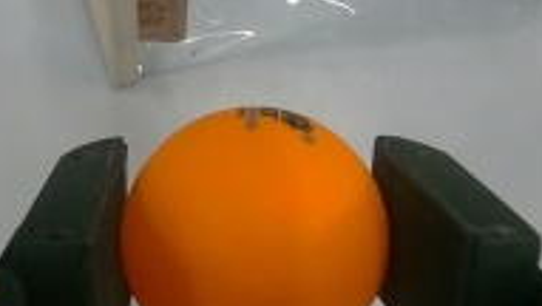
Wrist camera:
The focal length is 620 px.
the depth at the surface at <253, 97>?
24.8 cm.
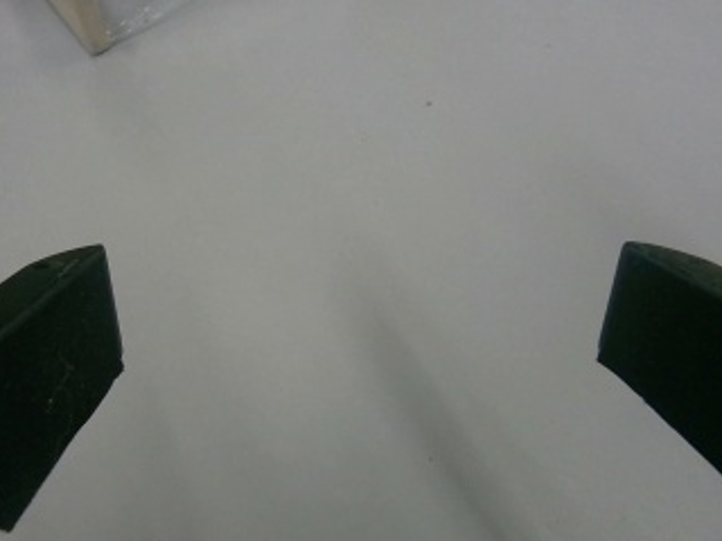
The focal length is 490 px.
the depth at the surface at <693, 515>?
16.0 cm.
